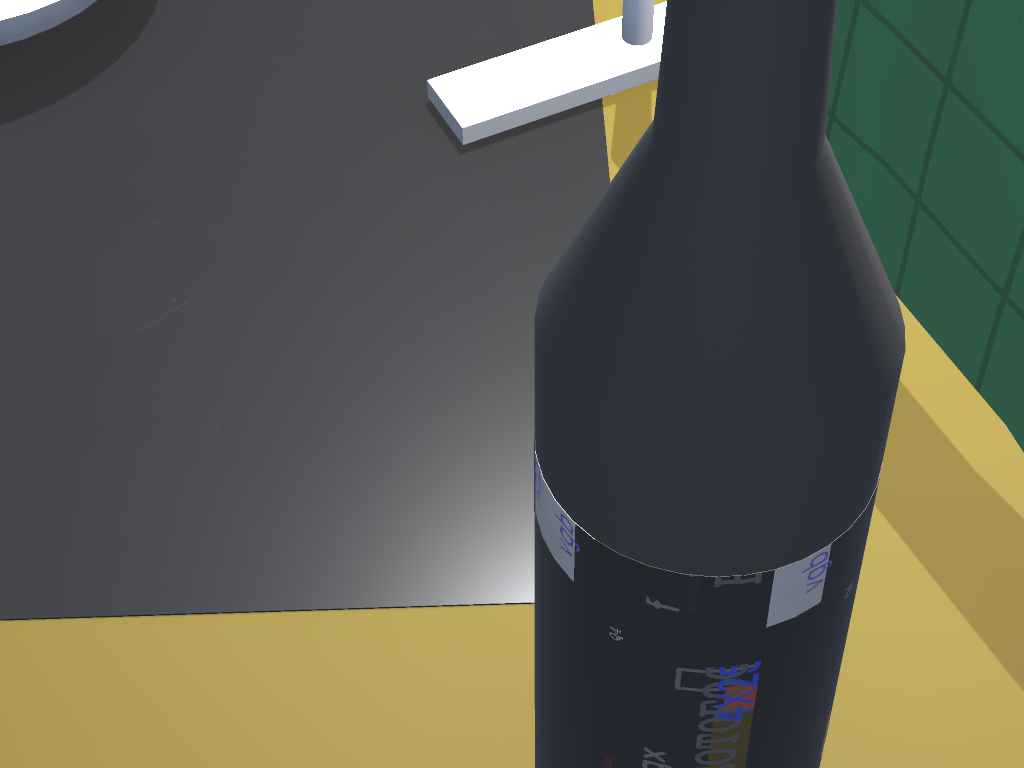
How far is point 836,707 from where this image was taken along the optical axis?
564 mm

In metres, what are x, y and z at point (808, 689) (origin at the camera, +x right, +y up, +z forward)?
(0.069, -0.071, 0.459)

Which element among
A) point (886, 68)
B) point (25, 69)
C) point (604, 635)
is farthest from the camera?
point (25, 69)

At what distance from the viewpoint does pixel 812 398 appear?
38.1 centimetres

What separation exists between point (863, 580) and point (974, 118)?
0.14 meters

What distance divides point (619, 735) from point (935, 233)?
7.52 inches

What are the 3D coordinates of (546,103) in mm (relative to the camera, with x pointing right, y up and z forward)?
(13, 102, 725)

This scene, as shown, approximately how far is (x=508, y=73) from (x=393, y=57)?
0.170 feet

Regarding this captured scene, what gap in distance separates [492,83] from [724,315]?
37.3cm

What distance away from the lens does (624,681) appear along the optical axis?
0.45m

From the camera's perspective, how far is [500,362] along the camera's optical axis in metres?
0.65

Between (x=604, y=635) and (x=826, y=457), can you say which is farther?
(x=604, y=635)

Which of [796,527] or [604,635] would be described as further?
[604,635]

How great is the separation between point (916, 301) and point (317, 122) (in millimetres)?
248

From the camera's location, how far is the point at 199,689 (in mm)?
570

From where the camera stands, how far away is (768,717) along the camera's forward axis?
0.46 meters

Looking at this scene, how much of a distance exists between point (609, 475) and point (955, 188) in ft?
0.66

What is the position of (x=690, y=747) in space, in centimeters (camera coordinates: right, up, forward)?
(4.1, -8.4, 46.0)

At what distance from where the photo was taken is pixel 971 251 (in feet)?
1.83

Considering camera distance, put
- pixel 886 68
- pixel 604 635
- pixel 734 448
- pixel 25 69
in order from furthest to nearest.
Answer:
pixel 25 69 > pixel 886 68 > pixel 604 635 > pixel 734 448

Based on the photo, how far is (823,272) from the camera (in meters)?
0.37

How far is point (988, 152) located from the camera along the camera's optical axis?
0.54 meters

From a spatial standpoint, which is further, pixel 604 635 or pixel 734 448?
pixel 604 635
